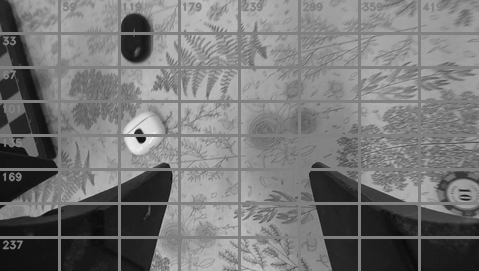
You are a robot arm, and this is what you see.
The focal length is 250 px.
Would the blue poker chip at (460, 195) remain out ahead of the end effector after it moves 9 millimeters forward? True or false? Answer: true
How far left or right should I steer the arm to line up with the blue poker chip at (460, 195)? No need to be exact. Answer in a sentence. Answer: I need to move sideways to line up with the blue poker chip at (460, 195), and the move is 203 millimeters to the right.
